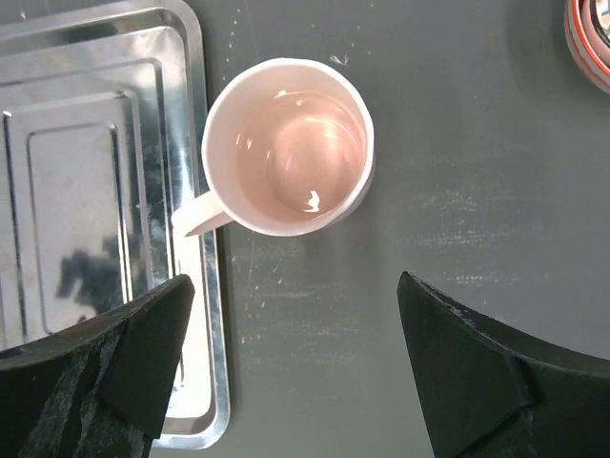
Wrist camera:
> To push the handle at pixel (x=202, y=215) off the farther of the photo's left and right edges, which side of it do I poke, left or right?
Left.
> Which thirds line could the handle at pixel (x=202, y=215) reach without crossing the centre of the frame: right or left?
Left.
